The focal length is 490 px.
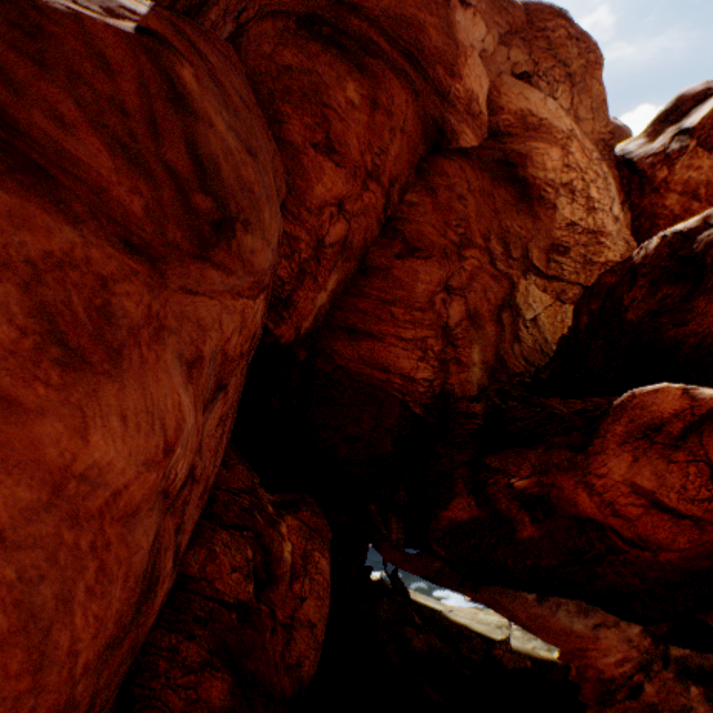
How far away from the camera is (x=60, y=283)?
7215 millimetres

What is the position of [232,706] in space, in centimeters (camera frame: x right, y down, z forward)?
(-311, 881, 1123)

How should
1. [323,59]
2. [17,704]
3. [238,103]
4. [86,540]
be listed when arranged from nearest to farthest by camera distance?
[17,704], [86,540], [238,103], [323,59]

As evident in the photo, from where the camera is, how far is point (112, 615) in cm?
707

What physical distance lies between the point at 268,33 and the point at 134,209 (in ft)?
35.7

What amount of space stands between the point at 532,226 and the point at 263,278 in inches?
497

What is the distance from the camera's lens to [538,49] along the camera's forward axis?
27.3 meters

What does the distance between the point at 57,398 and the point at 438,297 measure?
13530 millimetres

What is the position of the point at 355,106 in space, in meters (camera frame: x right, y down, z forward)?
(-0.15, -7.63, 16.31)

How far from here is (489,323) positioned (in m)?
18.6

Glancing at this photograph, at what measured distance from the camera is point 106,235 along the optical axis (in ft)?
27.0

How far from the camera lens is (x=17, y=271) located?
6.61 meters

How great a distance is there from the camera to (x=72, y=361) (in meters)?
6.77

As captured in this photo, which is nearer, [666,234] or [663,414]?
[663,414]

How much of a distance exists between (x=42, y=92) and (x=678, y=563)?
52.3 ft

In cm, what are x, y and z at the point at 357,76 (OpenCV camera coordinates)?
(-11, -862, 1650)

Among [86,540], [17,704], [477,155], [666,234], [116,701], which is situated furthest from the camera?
[477,155]

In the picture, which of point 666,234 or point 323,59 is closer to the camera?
point 666,234

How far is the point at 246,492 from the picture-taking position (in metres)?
14.4

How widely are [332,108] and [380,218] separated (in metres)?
3.72

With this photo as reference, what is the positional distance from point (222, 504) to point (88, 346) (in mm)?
7987

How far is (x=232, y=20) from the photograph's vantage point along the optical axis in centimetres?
1810

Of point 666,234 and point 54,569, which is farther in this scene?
point 666,234
